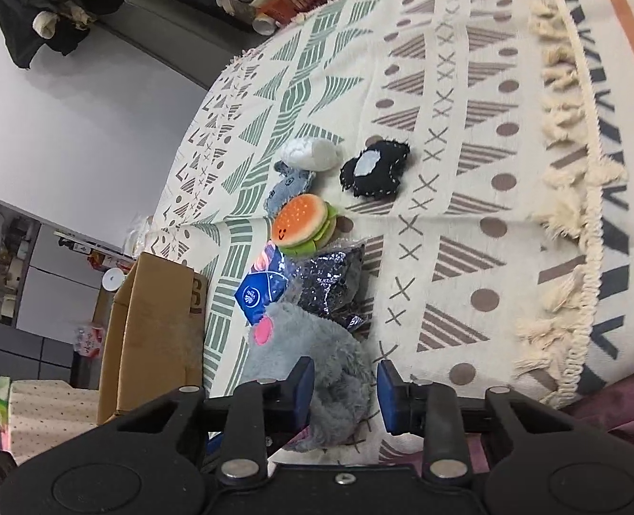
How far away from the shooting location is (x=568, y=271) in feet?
0.516

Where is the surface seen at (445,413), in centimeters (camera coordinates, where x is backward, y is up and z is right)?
(-7.5, -3.7, 3.0)

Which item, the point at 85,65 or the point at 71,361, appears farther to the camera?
the point at 71,361

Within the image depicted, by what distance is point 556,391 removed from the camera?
135mm

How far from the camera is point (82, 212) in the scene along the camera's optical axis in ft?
4.292

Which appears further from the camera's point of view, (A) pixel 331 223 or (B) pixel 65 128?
(B) pixel 65 128

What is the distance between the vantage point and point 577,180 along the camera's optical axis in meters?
0.165

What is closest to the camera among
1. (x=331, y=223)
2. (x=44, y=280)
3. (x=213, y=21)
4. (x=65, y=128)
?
(x=331, y=223)

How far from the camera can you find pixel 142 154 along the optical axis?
1.477m

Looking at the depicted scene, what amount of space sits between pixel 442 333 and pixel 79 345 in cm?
272.1

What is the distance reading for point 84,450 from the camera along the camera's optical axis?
51 millimetres

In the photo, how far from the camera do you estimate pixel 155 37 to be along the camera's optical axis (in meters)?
1.302

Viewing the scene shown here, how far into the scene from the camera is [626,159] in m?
0.143

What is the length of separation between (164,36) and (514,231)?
1695mm

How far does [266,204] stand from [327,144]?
8.6cm

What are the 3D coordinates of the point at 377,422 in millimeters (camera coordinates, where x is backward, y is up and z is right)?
(-206, -104, 37)

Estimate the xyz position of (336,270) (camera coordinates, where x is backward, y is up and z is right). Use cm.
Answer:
(-24.8, -0.9, 1.3)

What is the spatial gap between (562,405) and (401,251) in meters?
0.149

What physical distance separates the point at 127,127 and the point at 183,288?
4.589 feet

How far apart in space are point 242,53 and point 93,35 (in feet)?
3.676

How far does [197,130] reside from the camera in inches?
26.63

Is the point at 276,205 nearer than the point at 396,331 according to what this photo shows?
No

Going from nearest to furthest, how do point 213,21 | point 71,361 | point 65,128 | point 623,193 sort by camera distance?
point 623,193 < point 213,21 < point 65,128 < point 71,361
